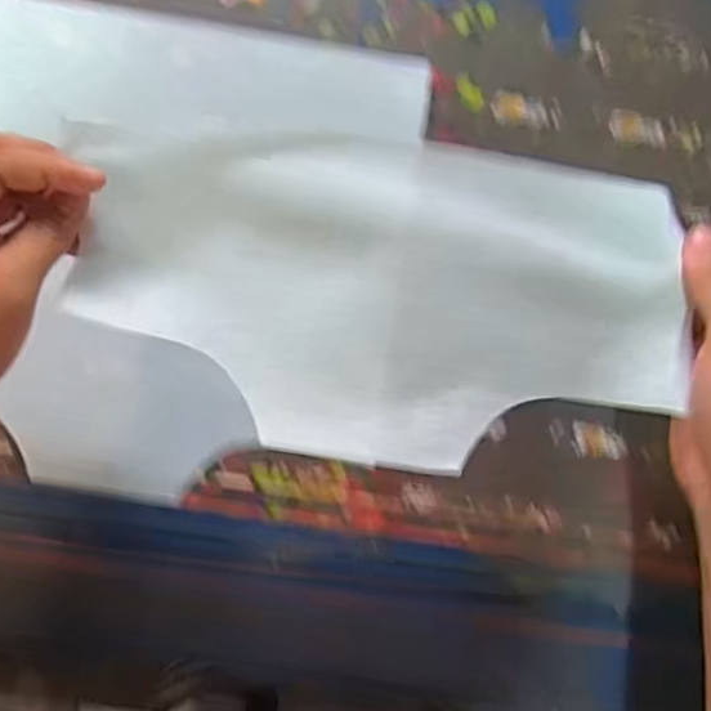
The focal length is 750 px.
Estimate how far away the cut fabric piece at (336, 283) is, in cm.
35.0
